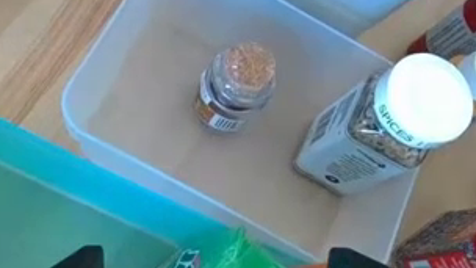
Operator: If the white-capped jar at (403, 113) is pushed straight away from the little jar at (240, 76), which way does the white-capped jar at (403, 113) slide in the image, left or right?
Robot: right
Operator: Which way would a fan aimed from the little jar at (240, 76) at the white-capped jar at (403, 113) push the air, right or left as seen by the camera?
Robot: right
